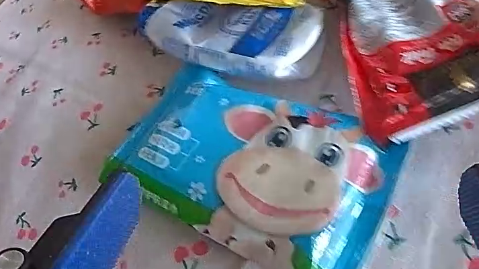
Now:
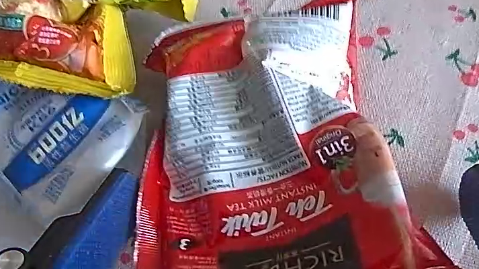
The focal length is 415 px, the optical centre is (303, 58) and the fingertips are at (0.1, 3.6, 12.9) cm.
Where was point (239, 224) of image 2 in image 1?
[412, 57]
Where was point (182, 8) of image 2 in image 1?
out of view
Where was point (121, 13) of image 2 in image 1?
out of view
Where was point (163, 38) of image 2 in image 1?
out of view
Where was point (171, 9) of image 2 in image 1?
out of view
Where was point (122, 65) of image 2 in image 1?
out of view
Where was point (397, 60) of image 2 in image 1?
out of view
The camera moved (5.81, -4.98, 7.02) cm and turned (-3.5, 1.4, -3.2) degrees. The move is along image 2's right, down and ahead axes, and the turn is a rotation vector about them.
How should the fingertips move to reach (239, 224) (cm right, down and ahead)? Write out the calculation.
Same point in image 1: (412, 57)
Lens distortion: large, but it mostly cancels out here
With the camera's turn undone = (412, 57) rotated by (3.5, -1.4, 3.2) degrees = (402, 37)
Parallax in y = 37 − 224 = -187 px
Pixels from centre = 37 − 58 = -21 px
Depth = (focal length × move down − pixels from centre × move ahead) ÷ parallax = (415 × (-4.98) − (-21) × 7.02) ÷ (-187) = (-2066.7 − (-147.42)) ÷ (-187) = -1919.28 ÷ (-187) = 10.3 cm
Right of the camera ≈ -1.7 cm
Down from the camera ≈ 4.4 cm
Offset = (right, down, depth) − fingertips = (-1.7, 4.4, 10.3) − (0.1, 3.6, 12.9) = (-1.8, 0.8, -2.6) cm
Between the fingers? maybe
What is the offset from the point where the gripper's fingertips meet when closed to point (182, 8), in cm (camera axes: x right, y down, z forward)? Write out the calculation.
Same point in image 1: out of view, so can't triangulate
Depth by eye ≈ 15.3 cm
Right of the camera ≈ -4.6 cm
Down from the camera ≈ -1.9 cm
Offset = (right, down, depth) − fingertips = (-4.6, -1.9, 15.3) − (0.1, 3.6, 12.9) = (-4.7, -5.5, 2.4) cm
Between the fingers? no
